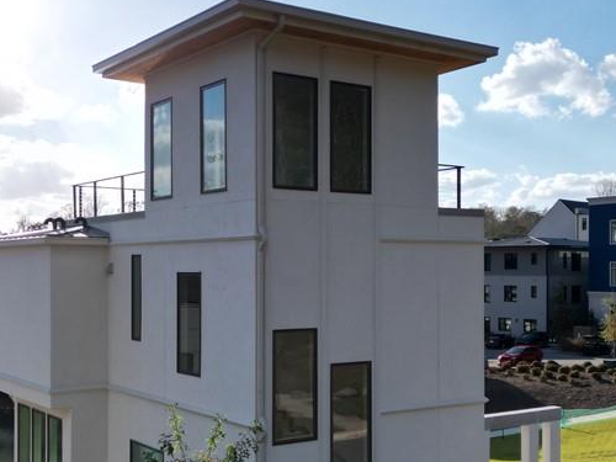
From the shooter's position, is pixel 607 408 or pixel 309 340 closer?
pixel 309 340

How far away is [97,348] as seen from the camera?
1458 cm

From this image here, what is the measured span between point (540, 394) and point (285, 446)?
2582 cm

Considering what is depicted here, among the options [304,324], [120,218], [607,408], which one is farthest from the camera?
[607,408]

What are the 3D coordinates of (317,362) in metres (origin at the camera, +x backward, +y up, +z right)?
(-11.38, -1.88, 0.13)

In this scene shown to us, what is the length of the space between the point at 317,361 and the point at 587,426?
1962 centimetres

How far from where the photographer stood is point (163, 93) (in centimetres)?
1353

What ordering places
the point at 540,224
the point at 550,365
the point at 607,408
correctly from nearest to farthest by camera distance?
1. the point at 607,408
2. the point at 550,365
3. the point at 540,224

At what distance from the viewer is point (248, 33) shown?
1131cm

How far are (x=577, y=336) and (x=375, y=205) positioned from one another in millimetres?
42354

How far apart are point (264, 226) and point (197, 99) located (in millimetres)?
2666

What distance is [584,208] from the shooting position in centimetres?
6329

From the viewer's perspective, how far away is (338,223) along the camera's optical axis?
1182cm

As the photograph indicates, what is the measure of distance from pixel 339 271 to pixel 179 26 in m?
4.21

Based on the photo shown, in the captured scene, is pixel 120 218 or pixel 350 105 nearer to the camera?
pixel 350 105

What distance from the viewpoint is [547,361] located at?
136ft

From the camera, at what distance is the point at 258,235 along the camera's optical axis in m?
10.9

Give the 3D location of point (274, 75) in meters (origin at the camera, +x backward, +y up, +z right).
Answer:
(-11.41, 2.16, -0.48)

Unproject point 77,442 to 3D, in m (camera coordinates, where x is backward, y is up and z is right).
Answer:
(-14.19, -3.81, -4.16)

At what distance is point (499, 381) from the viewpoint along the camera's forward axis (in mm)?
37108

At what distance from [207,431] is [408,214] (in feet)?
14.9

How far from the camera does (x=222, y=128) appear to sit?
11.9 metres

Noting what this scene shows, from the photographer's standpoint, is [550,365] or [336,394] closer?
[336,394]
